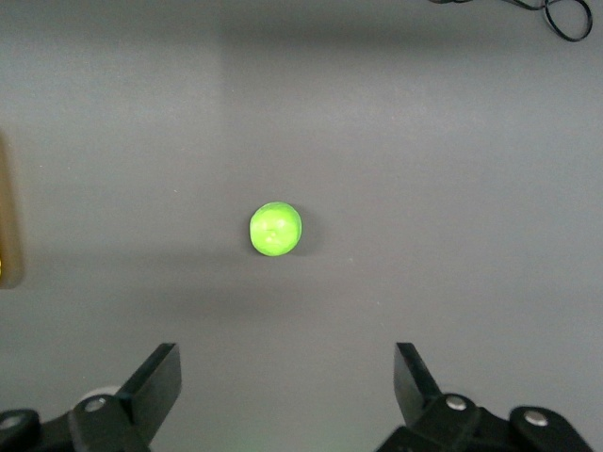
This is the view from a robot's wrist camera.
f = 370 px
For this image, determine the depth of point [357, 333].
a: 60 cm
b: 32 cm
Answer: a
Say which is more distant from the camera: the apple at pixel [275, 229] or point [234, 354].
a: point [234, 354]
b: the apple at pixel [275, 229]
Answer: a
Length of the straight line joining point [502, 155] and the apple at pixel [275, 229]?
a: 78 cm
b: 36 cm
Answer: b
